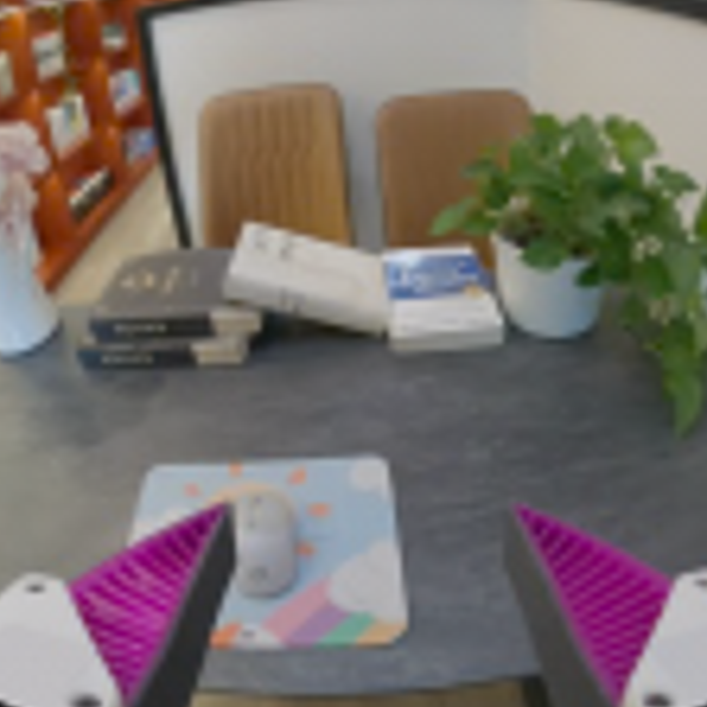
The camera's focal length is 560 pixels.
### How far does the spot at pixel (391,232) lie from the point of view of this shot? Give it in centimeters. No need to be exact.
Approx. 125 centimeters.

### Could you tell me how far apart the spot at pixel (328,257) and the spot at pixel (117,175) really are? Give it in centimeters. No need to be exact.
Approx. 303 centimeters.

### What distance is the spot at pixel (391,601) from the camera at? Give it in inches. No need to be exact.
Approx. 17 inches.

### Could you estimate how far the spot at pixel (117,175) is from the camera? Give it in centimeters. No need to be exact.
Approx. 321 centimeters.

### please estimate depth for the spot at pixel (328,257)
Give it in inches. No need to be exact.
Approx. 30 inches.

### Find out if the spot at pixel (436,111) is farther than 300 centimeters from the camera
Nope.

